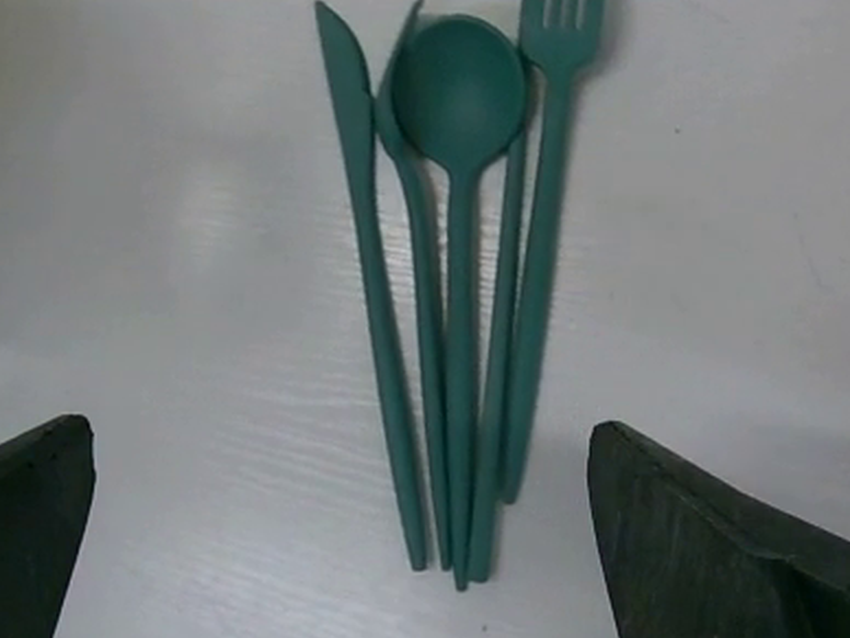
Suppose the fork seen at (561, 27) gets bumped rightward in the photo. Does that move it toward the centre? Answer: No.
For the shortest reach from an image edge to the fork seen at (561, 27), should the arm enter from the right or left edge? Answer: Right.
